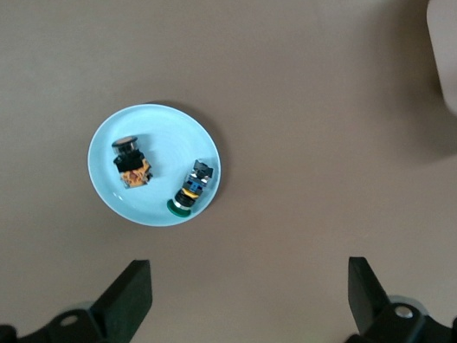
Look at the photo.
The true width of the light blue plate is 18.0 cm.
